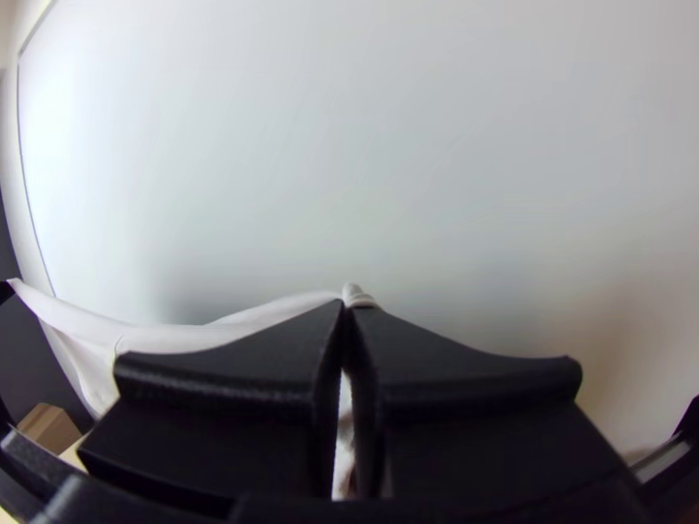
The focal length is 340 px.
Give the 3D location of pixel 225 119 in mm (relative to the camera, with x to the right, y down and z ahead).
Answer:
(-127, -142, 300)

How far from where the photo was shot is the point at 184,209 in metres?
0.35

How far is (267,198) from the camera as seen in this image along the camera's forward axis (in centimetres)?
32.1

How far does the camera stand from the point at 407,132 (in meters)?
0.27

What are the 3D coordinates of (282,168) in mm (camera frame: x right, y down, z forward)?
(-65, -89, 305)

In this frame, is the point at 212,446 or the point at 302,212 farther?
the point at 302,212

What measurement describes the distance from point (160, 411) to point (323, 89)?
288mm

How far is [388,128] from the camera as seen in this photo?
0.27m

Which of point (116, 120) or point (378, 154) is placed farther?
point (116, 120)

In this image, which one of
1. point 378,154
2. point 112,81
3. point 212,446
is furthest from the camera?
point 112,81

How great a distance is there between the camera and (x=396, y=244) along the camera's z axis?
1.007 ft

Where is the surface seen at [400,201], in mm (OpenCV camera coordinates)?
(45, -54, 291)

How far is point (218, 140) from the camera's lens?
310 millimetres

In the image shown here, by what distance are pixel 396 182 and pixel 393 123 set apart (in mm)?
52

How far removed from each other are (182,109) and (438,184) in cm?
28.4

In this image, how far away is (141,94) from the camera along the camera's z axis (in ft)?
1.03

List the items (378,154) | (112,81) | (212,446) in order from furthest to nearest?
(112,81), (378,154), (212,446)

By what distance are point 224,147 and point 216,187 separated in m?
0.04

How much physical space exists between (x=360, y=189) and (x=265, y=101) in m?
0.13

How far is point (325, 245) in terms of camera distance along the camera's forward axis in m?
0.32

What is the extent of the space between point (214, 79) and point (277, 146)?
106mm

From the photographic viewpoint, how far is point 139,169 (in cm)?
35.1
